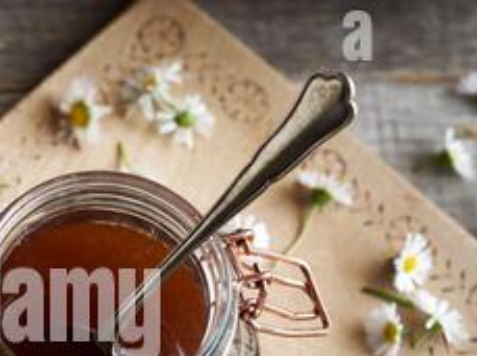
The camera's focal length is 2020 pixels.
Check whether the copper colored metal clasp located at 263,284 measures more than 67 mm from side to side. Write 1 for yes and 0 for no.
0
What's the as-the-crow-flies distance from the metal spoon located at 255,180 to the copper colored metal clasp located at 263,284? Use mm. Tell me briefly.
Straight line: 43 mm.
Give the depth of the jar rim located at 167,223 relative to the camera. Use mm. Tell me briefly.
653 mm, roughly.
